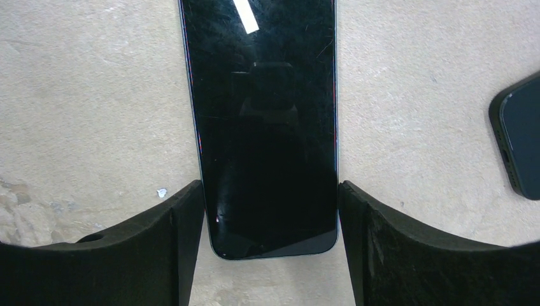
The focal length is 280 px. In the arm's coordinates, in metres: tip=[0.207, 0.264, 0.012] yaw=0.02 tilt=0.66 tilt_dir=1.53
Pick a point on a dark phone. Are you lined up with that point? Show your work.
Dark phone: pixel (514, 108)
Going straight down, the gripper lands at: (272, 185)
Gap right in the image ≈ 0.129 m
Gap up in the image ≈ 0.040 m
Image right, in the arm's axes = (cos(yaw), sin(yaw)) = (cos(0.02), sin(0.02)) = (1.000, 0.020)
Image up, in the arm's axes = (-sin(yaw), cos(yaw)) = (-0.020, 1.000)
Move = gap right × image right + gap up × image up = 0.129 × (1.000, 0.020) + 0.040 × (-0.020, 1.000) = (0.128, 0.043) m
New position = tip + move = (0.207, 0.264) + (0.128, 0.043) = (0.335, 0.307) m
Length of the move = √(0.128² + 0.043²) = 0.135 m
Lined up (within 0.02 m)? 0.135 ≥ 0.02, so no
